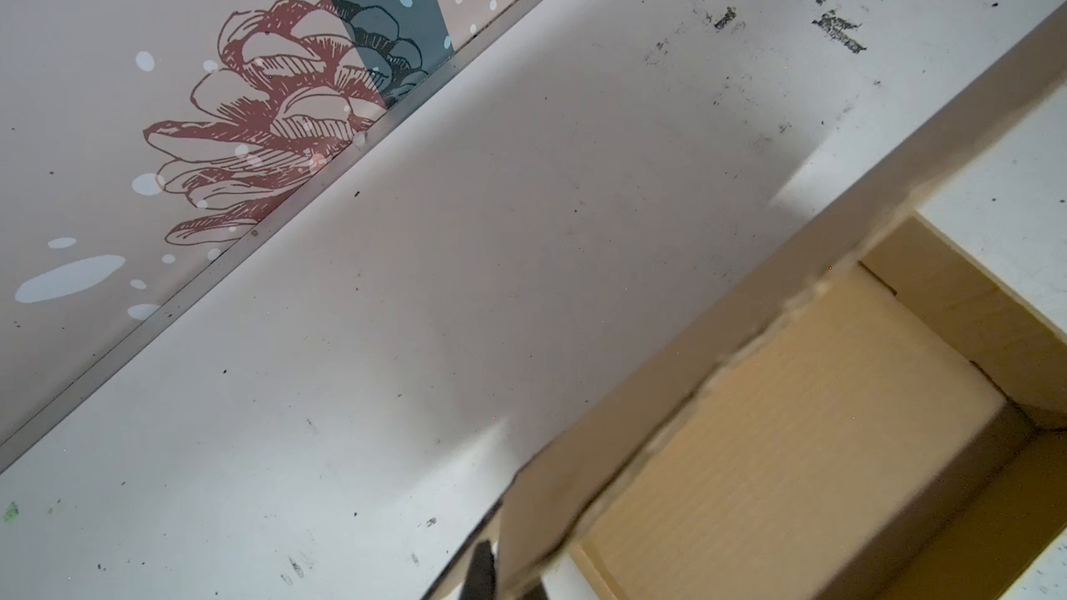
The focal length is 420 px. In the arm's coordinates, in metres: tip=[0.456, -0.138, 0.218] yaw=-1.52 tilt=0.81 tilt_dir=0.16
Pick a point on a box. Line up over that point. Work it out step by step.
Box: pixel (812, 498)
Spot straight below the gripper: (535, 502)
Gap right in the image ≈ 0.175 m
Gap up in the image ≈ 0.002 m
Image right, in the arm's axes = (cos(yaw), sin(yaw)) = (cos(-1.52), sin(-1.52)) = (0.051, -0.999)
Image up, in the arm's axes = (-sin(yaw), cos(yaw)) = (0.999, 0.051)
Move = gap right × image right + gap up × image up = 0.175 × (0.051, -0.999) + 0.002 × (0.999, 0.051) = (0.011, -0.175) m
Goal = tip + move = (0.456, -0.138) + (0.011, -0.175) = (0.467, -0.313) m
Length of the move = √(0.011² + (-0.175)²) = 0.175 m
Lined up already (within 0.02 m)? 0.175 ≥ 0.02, so no
